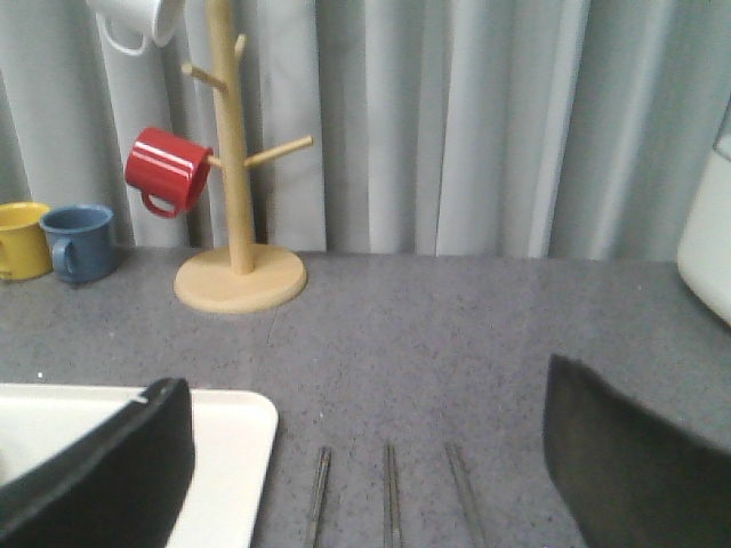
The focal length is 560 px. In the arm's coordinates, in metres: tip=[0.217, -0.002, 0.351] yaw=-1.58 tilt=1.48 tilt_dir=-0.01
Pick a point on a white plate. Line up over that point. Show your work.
White plate: at (43, 417)
Going straight down, the gripper lands: below the picture
Offset right in the picture ≈ -0.264 m
Offset up in the picture ≈ 0.259 m
Picture right, in the arm's axes = (cos(yaw), sin(yaw)) = (cos(-1.58), sin(-1.58)) = (-0.009, -1.000)
Picture up, in the arm's axes = (-sin(yaw), cos(yaw)) = (1.000, -0.009)
Move = offset right × picture right + offset up × picture up = -0.264 × (-0.009, -1.000) + 0.259 × (1.000, -0.009) = (0.261, 0.262) m
New position = tip + move = (0.217, -0.002) + (0.261, 0.262) = (0.478, 0.260) m
Length of the move = √(0.261² + 0.262²) = 0.370 m
Lined up already (within 0.02 m)? 0.370 ≥ 0.02, so no
